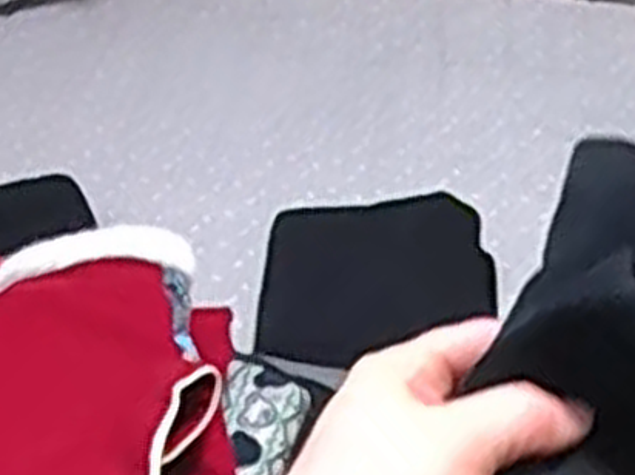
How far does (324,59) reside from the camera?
6.010 feet

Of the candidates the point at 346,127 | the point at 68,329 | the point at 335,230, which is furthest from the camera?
the point at 346,127

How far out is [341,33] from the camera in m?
1.886

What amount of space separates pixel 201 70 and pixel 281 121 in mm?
171

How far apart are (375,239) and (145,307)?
73.9 cm

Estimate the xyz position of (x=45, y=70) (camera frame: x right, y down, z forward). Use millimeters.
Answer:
(-408, -250, 1765)

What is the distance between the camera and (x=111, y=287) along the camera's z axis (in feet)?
2.645

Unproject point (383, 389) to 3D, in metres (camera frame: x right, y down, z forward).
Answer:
(0.021, 0.050, 0.404)

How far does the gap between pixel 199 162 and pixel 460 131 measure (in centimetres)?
37.9

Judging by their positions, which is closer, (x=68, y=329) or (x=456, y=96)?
(x=68, y=329)

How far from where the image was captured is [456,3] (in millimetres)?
1929

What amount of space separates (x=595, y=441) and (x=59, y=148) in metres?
1.323

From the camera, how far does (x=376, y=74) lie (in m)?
1.804

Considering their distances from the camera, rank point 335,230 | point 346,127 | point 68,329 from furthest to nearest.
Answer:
point 346,127, point 335,230, point 68,329

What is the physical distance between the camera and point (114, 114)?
168.8 cm

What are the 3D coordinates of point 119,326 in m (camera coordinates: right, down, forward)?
(-0.128, 0.057, 0.771)

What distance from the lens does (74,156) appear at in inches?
64.44

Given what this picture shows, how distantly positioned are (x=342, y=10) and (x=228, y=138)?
370 millimetres

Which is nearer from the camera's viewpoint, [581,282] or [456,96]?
[581,282]

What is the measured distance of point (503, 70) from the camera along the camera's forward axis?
1.824 m

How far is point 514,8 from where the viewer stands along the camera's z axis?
1.912 m

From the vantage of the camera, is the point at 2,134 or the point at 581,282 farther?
the point at 2,134

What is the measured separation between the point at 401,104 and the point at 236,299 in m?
0.456
